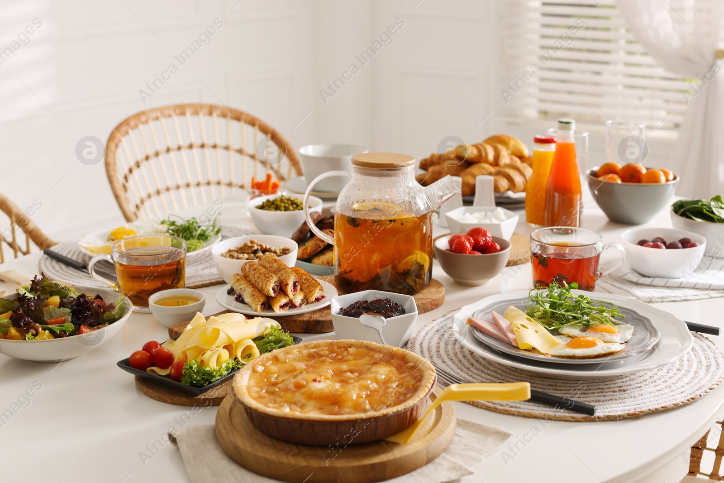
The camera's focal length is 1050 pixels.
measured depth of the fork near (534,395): 114 cm.
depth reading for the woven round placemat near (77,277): 154 cm.
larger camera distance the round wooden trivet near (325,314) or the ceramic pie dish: The round wooden trivet.
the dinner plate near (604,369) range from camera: 117 cm.
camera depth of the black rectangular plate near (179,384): 116 cm.
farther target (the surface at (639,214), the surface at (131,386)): The surface at (639,214).
